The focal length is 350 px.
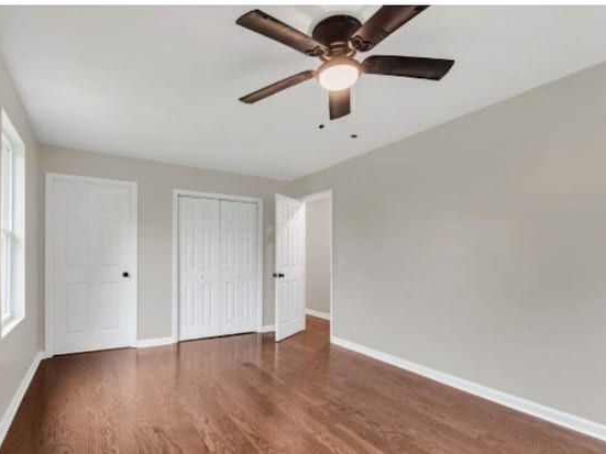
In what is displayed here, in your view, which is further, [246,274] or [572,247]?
[246,274]

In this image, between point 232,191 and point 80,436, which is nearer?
point 80,436

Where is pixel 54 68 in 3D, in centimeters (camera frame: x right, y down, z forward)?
(-173, -110, 238)

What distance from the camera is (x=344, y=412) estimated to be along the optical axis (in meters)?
2.76

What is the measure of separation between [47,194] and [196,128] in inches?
82.2

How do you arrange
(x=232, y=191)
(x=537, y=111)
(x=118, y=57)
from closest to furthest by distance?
(x=118, y=57) → (x=537, y=111) → (x=232, y=191)

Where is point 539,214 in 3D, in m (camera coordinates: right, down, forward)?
(1.88, -0.10, 2.82)

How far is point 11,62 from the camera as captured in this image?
229cm

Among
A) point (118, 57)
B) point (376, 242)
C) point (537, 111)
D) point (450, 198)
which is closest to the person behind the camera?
point (118, 57)

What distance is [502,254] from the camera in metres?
3.04

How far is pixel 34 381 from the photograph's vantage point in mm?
3266

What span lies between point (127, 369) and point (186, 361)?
617 millimetres

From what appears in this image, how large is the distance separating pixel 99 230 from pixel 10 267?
1.48 m

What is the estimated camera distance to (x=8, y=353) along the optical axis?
2453mm

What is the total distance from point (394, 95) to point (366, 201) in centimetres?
172

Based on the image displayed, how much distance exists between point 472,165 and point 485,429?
2191 millimetres

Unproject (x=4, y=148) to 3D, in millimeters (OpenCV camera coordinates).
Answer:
(-2474, -647, 2829)

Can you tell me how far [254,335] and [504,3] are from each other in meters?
4.72

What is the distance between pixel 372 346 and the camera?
422 cm

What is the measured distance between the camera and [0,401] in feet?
7.35

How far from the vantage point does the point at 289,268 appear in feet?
17.3

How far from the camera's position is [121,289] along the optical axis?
4471 mm
